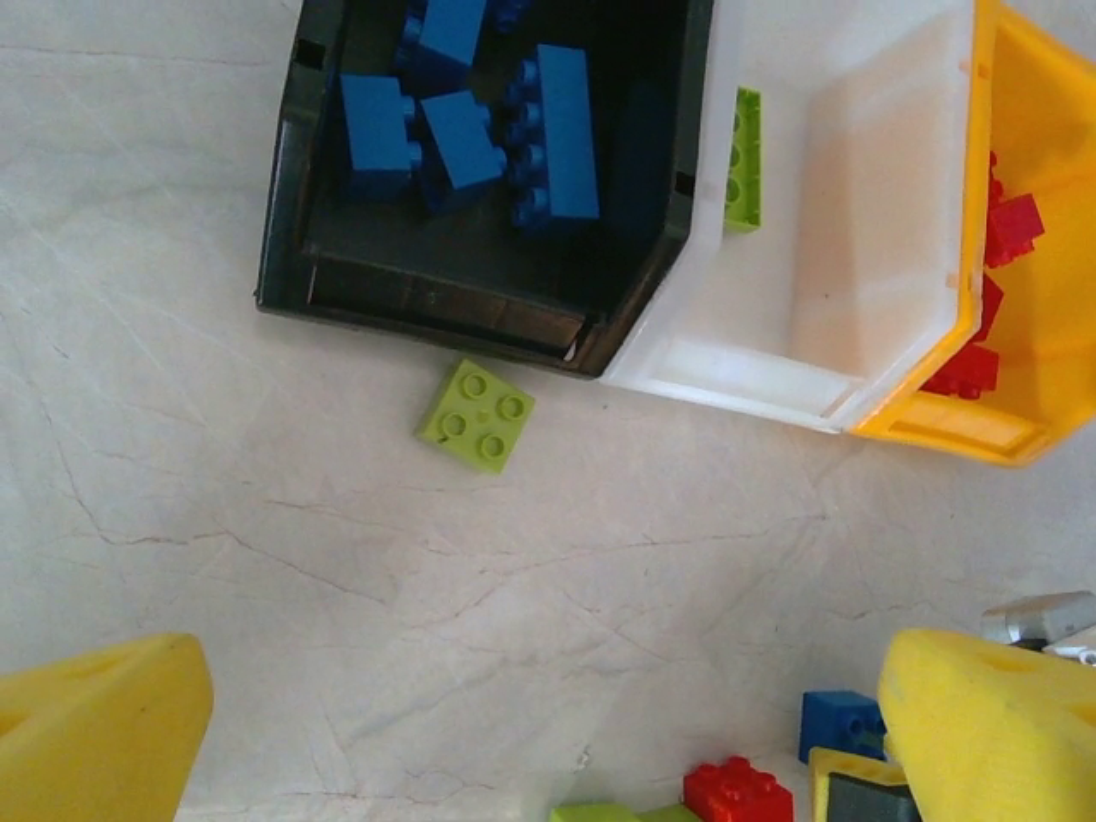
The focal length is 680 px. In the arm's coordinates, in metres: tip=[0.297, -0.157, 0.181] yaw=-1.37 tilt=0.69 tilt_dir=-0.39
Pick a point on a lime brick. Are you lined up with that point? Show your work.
Lime brick: pixel (476, 416)
Where the gripper would land if it went straight down: (351, 555)
Gap right in the picture ≈ 0.040 m
Gap up in the picture ≈ 0.049 m
Picture right, in the arm's axes = (cos(yaw), sin(yaw)) = (cos(-1.37), sin(-1.37)) = (0.199, -0.980)
Picture up, in the arm's axes = (-sin(yaw), cos(yaw)) = (0.980, 0.199)
Move = gap right · picture right + gap up · picture up = 0.040 · (0.199, -0.980) + 0.049 · (0.980, 0.199) = (0.056, -0.029) m
Goal = tip + move = (0.297, -0.157) + (0.056, -0.029) = (0.353, -0.186) m
Length of the move = √(0.056² + (-0.029)²) = 0.063 m
Lined up (within 0.02 m)? 0.063 ≥ 0.02, so no
